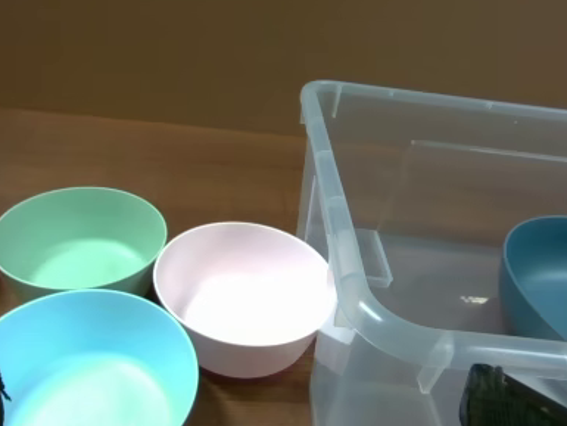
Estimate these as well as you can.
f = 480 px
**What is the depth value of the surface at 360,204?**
432 mm

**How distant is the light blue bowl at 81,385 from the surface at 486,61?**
560 mm

